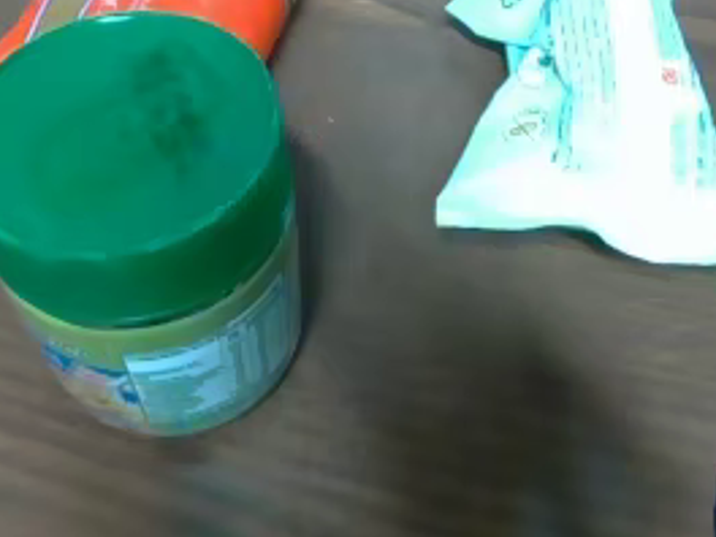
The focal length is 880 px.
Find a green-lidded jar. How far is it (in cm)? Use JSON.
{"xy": [120, 139], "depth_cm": 17.1}
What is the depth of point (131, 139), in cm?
17.0
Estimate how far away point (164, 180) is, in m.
0.164
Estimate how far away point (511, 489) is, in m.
0.206
